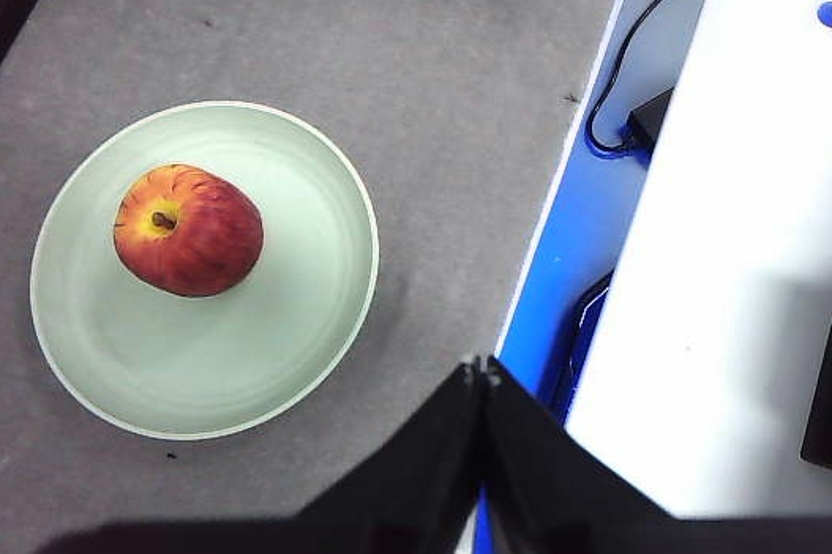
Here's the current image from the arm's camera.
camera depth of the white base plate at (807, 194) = 17.1 inches.
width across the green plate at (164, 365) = 7.8 inches.
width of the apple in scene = 3.1 inches.
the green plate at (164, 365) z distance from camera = 16.5 inches.
